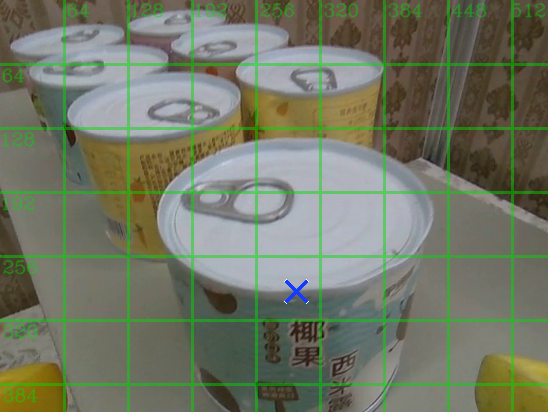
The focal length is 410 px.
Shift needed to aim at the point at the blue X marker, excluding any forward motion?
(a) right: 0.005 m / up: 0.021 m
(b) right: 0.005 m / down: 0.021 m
(a) right: 0.005 m / up: 0.021 m

